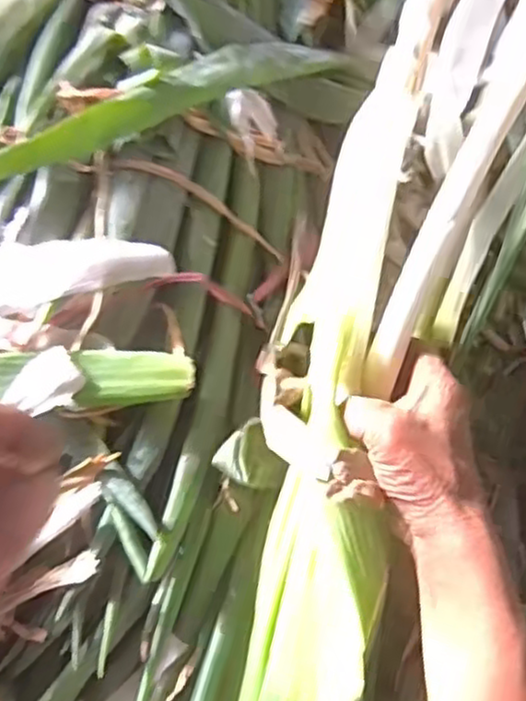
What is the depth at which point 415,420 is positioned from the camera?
40.4 cm

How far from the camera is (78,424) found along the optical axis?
0.45 meters

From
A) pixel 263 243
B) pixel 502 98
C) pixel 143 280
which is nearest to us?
pixel 502 98

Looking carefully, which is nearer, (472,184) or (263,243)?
(472,184)

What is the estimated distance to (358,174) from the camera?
493mm

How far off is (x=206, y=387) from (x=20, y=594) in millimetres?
188

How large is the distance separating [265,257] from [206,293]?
82 millimetres

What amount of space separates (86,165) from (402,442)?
0.28 meters

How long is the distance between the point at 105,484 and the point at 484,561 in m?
0.23

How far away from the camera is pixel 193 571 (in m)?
0.48

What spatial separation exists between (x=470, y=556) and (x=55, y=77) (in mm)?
408

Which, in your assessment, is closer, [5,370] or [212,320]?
[5,370]

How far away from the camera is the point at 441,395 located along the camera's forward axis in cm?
42.1

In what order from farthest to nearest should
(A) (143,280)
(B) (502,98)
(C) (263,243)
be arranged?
1. (C) (263,243)
2. (A) (143,280)
3. (B) (502,98)

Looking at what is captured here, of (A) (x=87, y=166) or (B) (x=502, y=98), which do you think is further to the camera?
(A) (x=87, y=166)

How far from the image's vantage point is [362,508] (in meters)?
0.40

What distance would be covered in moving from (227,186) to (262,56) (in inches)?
4.03

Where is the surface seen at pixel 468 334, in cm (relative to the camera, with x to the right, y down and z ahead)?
(17.0, -1.0, 60.8)

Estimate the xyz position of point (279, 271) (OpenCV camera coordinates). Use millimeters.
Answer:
(12, -58, 557)

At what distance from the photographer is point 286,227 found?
1.922ft

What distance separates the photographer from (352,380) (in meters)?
0.45

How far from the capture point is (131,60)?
515 mm

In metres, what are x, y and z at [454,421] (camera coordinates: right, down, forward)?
(0.110, 0.043, 0.414)
